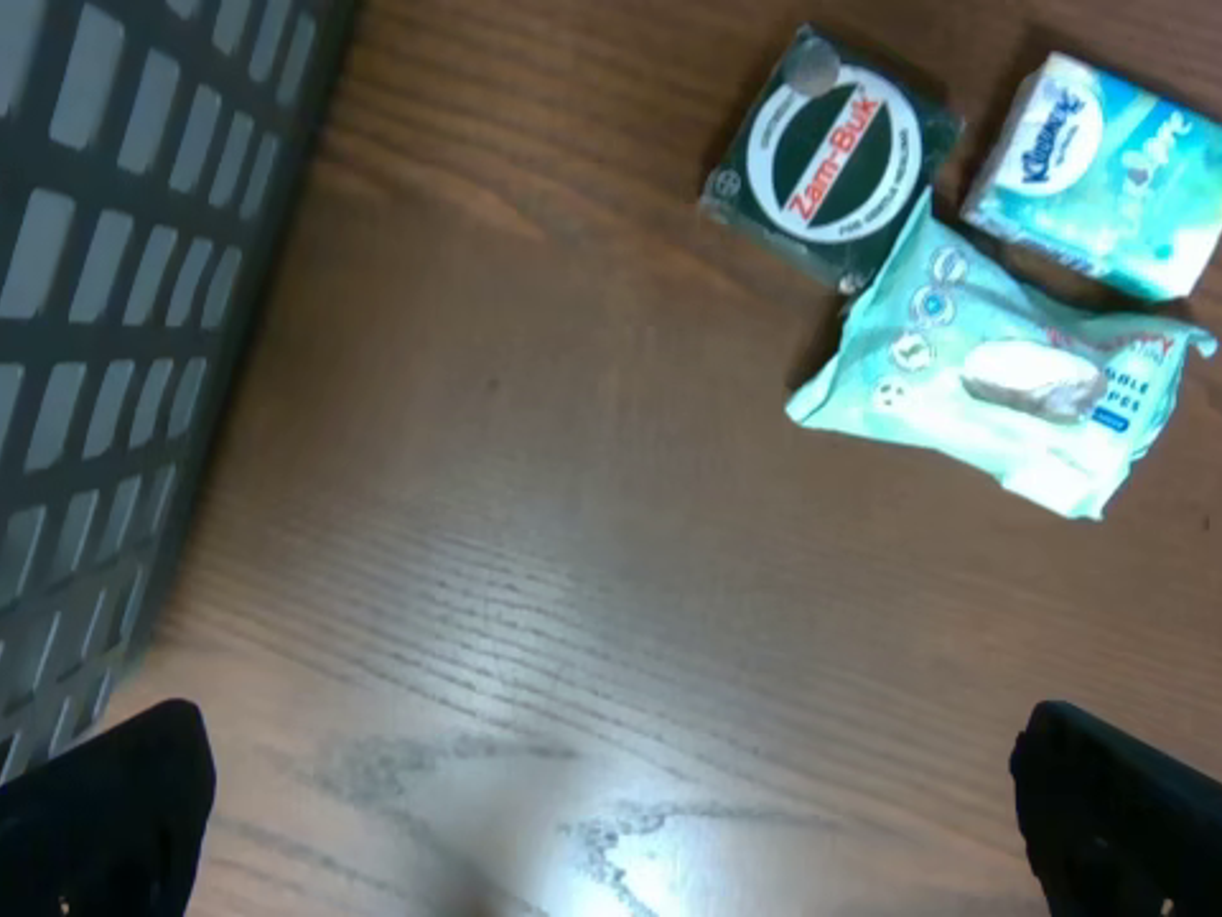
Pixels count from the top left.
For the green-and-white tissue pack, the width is 75 mm.
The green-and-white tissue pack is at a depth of 258 mm.
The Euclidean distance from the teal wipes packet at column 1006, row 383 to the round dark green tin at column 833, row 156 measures 94 mm.
